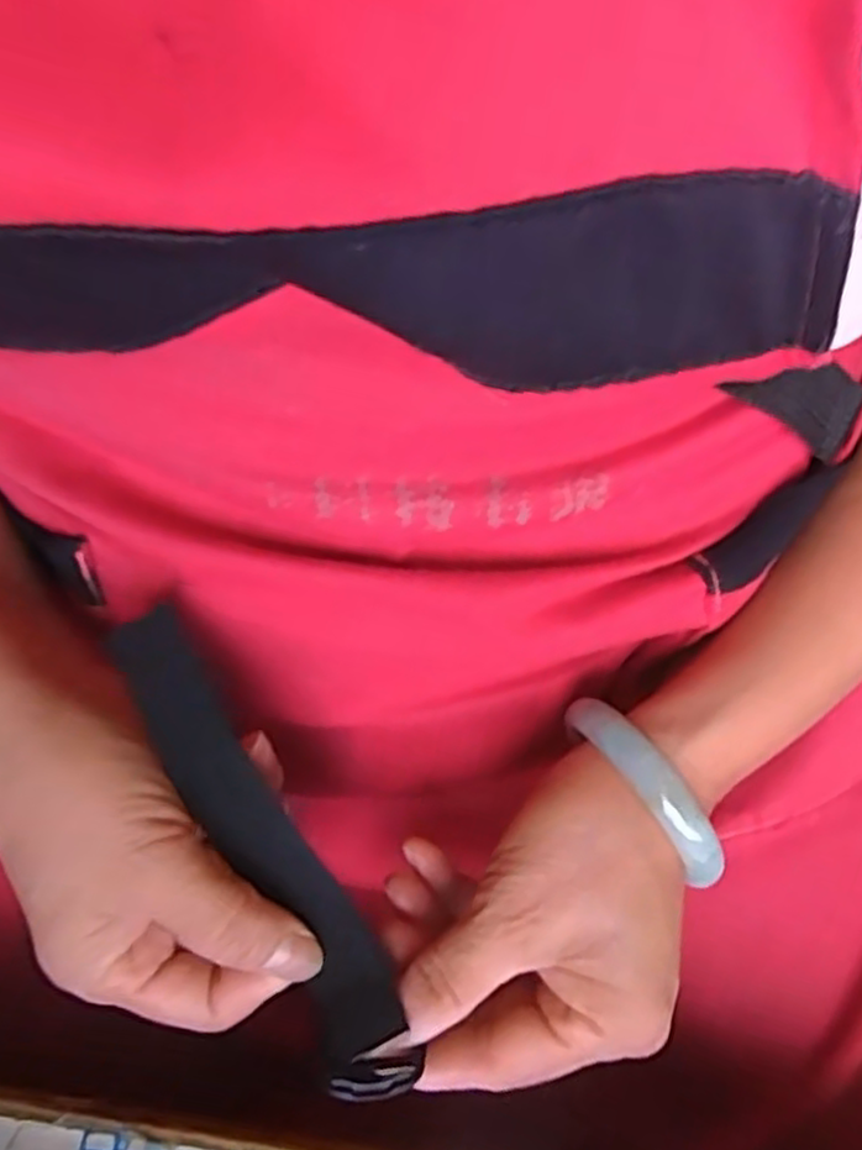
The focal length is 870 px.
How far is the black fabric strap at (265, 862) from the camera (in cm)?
25.5
